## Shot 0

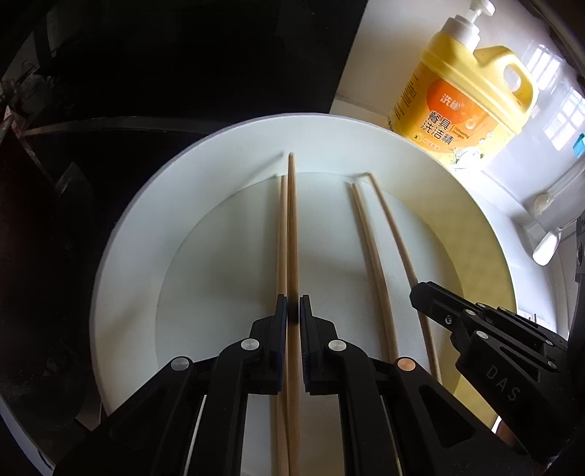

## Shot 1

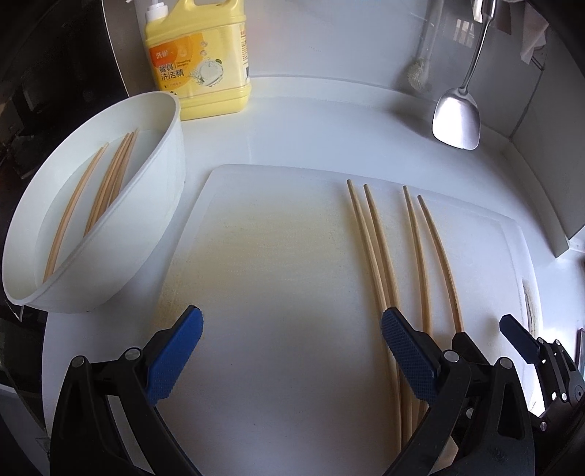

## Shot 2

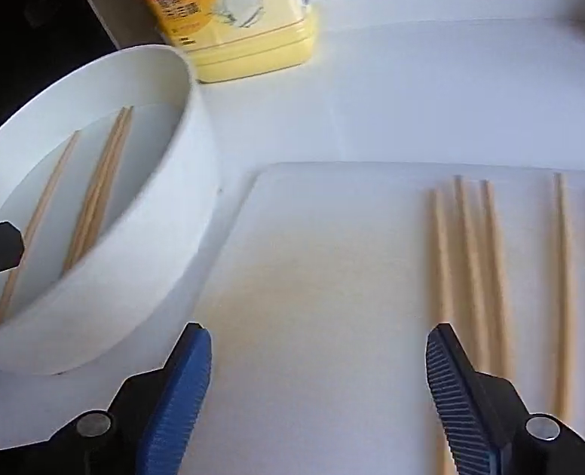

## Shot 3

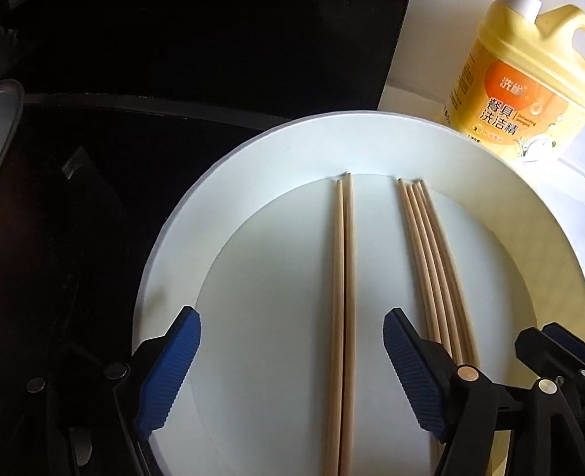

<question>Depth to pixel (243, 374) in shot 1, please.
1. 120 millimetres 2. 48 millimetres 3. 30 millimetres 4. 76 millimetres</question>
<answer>1</answer>
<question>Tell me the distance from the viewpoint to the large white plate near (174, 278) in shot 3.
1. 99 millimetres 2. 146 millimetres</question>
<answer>2</answer>
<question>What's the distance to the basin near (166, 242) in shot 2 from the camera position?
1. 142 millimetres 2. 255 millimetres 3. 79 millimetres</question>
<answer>2</answer>
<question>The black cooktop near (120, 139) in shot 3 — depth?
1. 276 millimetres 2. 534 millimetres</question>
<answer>1</answer>
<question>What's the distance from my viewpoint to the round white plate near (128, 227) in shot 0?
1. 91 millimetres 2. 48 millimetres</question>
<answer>1</answer>
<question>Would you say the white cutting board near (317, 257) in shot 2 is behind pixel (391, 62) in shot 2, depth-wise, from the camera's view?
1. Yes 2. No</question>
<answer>2</answer>
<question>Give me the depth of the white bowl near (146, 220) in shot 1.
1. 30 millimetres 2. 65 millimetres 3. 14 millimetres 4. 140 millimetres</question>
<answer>4</answer>
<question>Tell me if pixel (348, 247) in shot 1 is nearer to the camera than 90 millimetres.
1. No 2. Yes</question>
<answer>1</answer>
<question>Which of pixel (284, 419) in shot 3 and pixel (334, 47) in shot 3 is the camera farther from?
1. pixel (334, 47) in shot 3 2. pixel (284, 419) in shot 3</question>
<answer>1</answer>
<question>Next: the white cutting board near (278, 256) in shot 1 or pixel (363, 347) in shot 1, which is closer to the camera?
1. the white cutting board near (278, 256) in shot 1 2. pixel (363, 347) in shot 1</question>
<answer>2</answer>
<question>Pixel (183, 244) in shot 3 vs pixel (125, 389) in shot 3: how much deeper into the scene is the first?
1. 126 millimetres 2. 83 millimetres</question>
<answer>2</answer>
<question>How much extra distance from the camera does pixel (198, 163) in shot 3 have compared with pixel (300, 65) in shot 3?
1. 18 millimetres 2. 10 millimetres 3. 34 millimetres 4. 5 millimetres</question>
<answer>3</answer>
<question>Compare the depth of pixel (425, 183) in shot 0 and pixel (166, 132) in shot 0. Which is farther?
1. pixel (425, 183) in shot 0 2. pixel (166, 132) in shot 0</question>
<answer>2</answer>
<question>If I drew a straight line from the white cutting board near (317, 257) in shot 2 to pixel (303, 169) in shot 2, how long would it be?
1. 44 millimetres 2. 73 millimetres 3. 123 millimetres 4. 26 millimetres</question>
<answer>2</answer>
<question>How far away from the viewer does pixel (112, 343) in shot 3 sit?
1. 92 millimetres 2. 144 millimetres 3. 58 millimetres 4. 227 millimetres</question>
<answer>2</answer>
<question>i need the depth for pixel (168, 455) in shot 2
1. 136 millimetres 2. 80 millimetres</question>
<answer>2</answer>
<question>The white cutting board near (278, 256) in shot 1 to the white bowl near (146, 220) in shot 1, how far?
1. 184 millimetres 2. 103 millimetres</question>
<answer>2</answer>
